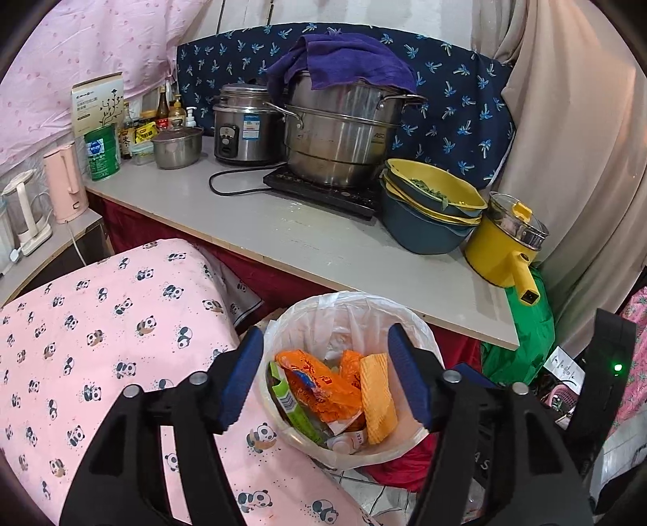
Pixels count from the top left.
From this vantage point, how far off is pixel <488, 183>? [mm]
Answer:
approximately 604 mm
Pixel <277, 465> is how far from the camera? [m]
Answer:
approximately 0.192 m
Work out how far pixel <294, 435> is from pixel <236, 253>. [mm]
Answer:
approximately 349 mm
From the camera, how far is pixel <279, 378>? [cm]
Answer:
approximately 29.3 cm
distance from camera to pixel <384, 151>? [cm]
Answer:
approximately 53.1 cm
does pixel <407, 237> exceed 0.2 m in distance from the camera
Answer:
yes
